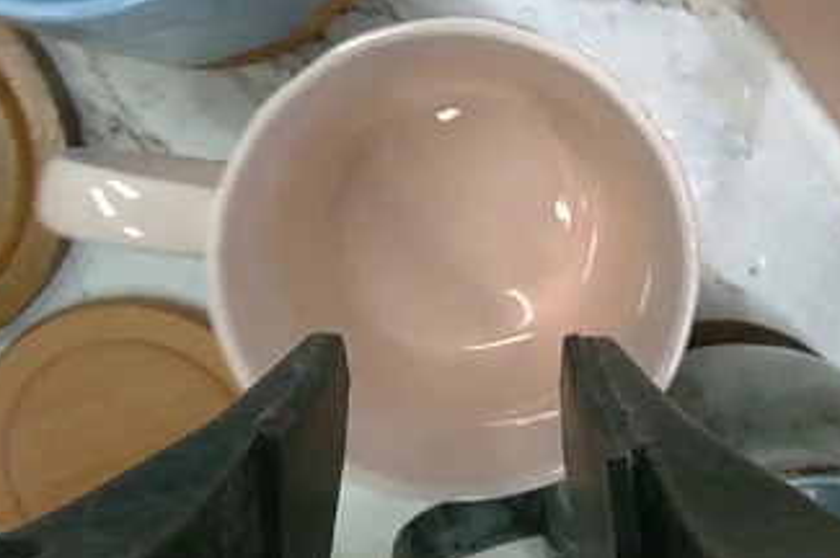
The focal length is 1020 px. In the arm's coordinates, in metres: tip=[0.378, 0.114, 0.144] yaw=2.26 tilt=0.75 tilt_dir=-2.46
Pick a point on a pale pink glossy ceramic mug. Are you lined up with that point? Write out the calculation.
Pale pink glossy ceramic mug: at (453, 197)
Where the gripper would land if it went straight down: (460, 237)
Gap right in the image ≈ -0.002 m
Gap up in the image ≈ 0.010 m
Image right, in the arm's axes = (cos(yaw), sin(yaw)) = (cos(2.26), sin(2.26)) = (-0.636, 0.772)
Image up, in the arm's axes = (-sin(yaw), cos(yaw)) = (-0.772, -0.636)
Move = gap right × image right + gap up × image up = -0.002 × (-0.636, 0.772) + 0.010 × (-0.772, -0.636) = (-0.006, -0.008) m
Target = tip + move = (0.378, 0.114) + (-0.006, -0.008) = (0.372, 0.106) m
Distance to move = √((-0.006)² + (-0.008)²) = 0.010 m
Lined up (within 0.02 m)? 0.010 < 0.02, so yes
